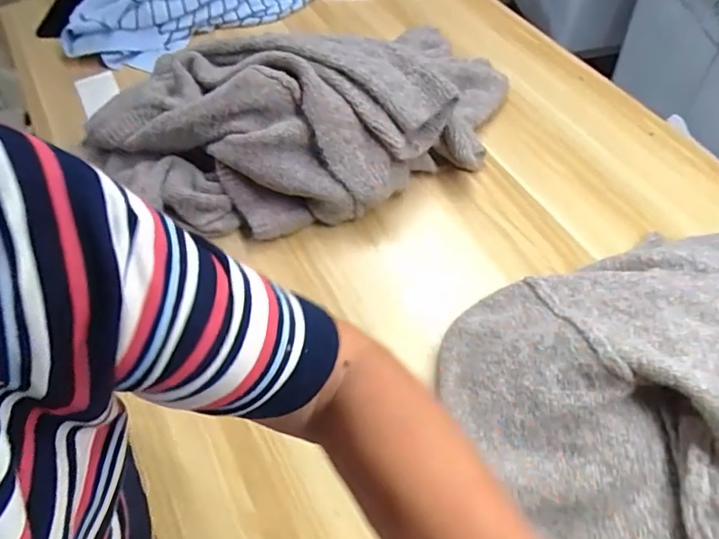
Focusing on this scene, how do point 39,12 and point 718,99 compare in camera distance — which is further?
point 718,99

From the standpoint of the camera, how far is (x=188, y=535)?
1.955 ft

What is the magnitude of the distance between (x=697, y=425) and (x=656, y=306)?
0.411ft

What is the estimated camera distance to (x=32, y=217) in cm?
20.7

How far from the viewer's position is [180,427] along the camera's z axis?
0.64 m

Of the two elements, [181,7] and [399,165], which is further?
[181,7]

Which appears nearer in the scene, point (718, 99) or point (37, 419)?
point (37, 419)

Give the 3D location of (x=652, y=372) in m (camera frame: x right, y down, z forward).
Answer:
(0.274, 0.096, 0.475)

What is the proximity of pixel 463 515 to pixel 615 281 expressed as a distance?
46.4cm

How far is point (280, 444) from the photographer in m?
0.62

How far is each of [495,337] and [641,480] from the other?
0.20 meters

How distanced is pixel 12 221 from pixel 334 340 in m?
0.17

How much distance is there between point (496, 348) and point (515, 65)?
679 millimetres

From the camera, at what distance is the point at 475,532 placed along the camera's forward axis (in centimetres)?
22.0

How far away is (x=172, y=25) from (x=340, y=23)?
368 millimetres

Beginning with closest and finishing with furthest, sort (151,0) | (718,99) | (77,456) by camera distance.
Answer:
(77,456) < (151,0) < (718,99)

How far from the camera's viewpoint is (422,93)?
0.79 m

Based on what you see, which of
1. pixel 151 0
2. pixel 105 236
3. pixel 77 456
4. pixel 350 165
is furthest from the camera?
pixel 151 0

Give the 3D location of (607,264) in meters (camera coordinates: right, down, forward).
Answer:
(0.312, -0.006, 0.639)

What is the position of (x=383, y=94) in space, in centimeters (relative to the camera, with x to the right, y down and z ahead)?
(3.5, -25.9, 75.2)

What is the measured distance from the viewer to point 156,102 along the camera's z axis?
813 mm

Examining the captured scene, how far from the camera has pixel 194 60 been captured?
0.85 m

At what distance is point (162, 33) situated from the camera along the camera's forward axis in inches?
41.38
